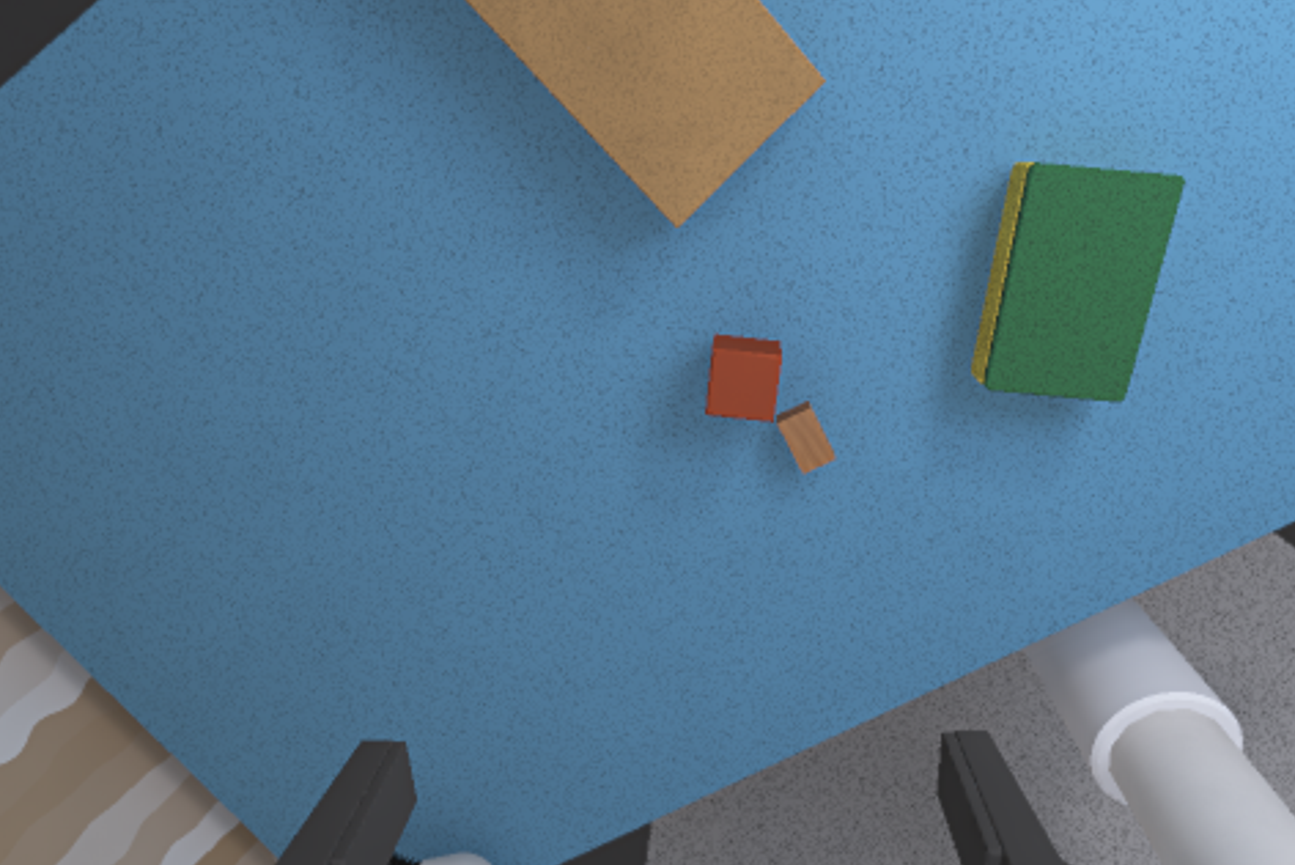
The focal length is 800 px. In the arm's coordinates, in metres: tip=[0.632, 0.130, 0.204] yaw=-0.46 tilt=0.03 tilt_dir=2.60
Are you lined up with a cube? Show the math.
Cube: pixel (744, 377)
Where the gripper would land: (719, 372)
Error right in the picture ≈ 0.013 m
Error up in the picture ≈ -0.003 m
Picture right, in the arm's axes = (cos(yaw), sin(yaw)) = (cos(-0.46), sin(-0.46)) = (0.896, -0.444)
Picture up, in the arm's axes = (-sin(yaw), cos(yaw)) = (0.444, 0.896)
Move = error right × picture right + error up × picture up = 0.013 × (0.896, -0.444) + (-0.003) × (0.444, 0.896) = (0.010, -0.008) m
Target = tip + move = (0.632, 0.130) + (0.010, -0.008) = (0.642, 0.122) m
Distance to move = √(0.010² + (-0.008)²) = 0.013 m
Lined up (within 0.02 m)? 0.013 < 0.02, so yes
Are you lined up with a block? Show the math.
Block: pixel (805, 437)
Where the gripper would land: (719, 372)
Error right in the picture ≈ 0.045 m
Error up in the picture ≈ -0.044 m
Picture right, in the arm's axes = (cos(yaw), sin(yaw)) = (cos(-0.46), sin(-0.46)) = (0.896, -0.444)
Picture up, in the arm's axes = (-sin(yaw), cos(yaw)) = (0.444, 0.896)
Move = error right × picture right + error up × picture up = 0.045 × (0.896, -0.444) + (-0.044) × (0.444, 0.896) = (0.021, -0.059) m
Target = tip + move = (0.632, 0.130) + (0.021, -0.059) = (0.653, 0.071) m
Distance to move = √(0.021² + (-0.059)²) = 0.063 m
Lined up (within 0.02 m)? 0.063 ≥ 0.02, so no
